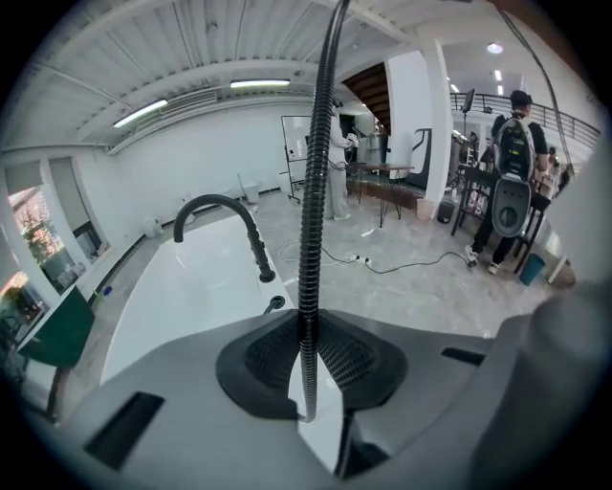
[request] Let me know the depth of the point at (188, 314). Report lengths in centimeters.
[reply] ~74.1 cm
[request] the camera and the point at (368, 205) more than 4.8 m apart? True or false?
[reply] false
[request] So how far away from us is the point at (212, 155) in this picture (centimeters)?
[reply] ~307.1 cm
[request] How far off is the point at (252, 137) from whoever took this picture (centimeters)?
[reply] ~329.6 cm
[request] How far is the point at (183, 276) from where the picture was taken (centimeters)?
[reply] ~87.6 cm
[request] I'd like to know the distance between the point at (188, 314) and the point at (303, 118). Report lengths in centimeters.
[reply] ~349.2 cm
